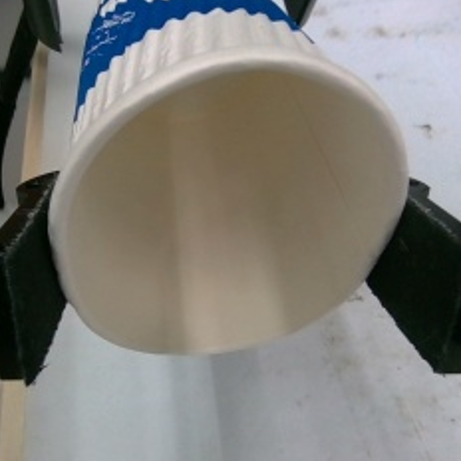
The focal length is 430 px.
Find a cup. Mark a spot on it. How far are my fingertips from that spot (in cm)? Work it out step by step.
Where the fingertips would meet: pixel (217, 246), depth ~ 11.2 cm
Cup: pixel (219, 211), depth ~ 11.7 cm
Ahead = object depth - fingertip depth = 11.7 - 11.2 = 0.5 cm
Right of the fingertips ~ 0.1 cm
Down from the fingertips ~ -0.9 cm
Distance = sqrt(ahead**2 + right**2 + down**2) = sqrt(0.5**2 + 0.1**2 + (-0.9)**2) = 1.0 cm
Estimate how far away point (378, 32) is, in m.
0.360
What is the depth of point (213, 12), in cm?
8.1
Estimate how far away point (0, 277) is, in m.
0.069
